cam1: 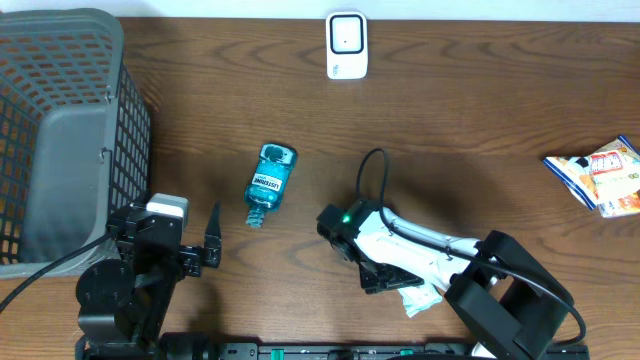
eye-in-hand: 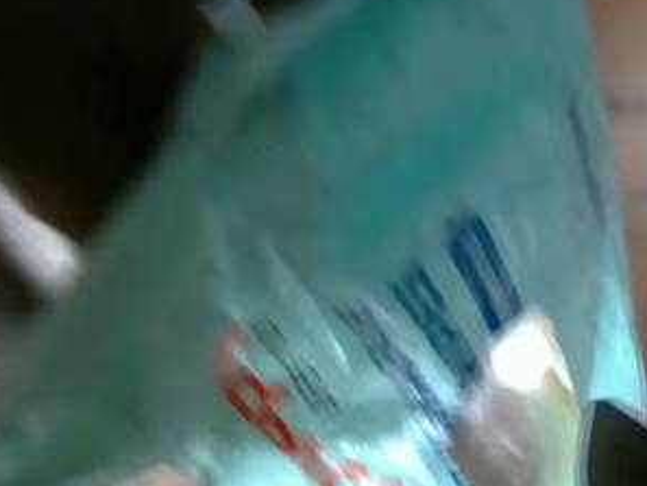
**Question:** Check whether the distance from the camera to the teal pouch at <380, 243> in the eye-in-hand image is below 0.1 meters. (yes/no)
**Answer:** Yes.

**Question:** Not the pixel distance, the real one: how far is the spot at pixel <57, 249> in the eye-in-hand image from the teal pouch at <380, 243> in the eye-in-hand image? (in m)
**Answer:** ~0.044 meters

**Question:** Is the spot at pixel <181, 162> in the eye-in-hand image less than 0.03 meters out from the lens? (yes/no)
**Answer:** No.

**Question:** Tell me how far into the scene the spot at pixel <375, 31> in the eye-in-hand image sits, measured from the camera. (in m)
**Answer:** The depth is 0.061 meters.

